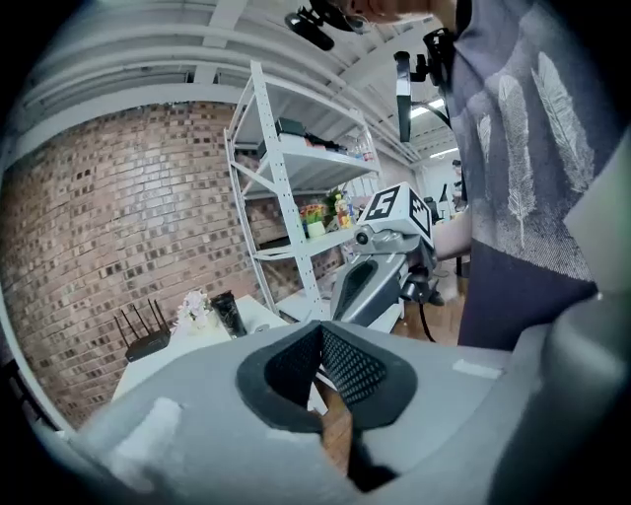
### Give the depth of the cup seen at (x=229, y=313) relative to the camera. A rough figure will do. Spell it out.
eighteen inches

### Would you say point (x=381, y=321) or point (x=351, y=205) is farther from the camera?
point (x=381, y=321)

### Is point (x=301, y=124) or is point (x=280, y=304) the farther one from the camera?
point (x=280, y=304)

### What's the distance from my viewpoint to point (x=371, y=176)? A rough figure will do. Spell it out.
one hundred inches

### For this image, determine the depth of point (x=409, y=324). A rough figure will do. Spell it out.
forty-seven inches

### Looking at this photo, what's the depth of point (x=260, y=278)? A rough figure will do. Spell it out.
forty inches

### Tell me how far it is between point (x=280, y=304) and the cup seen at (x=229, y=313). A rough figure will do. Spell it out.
twenty-five inches

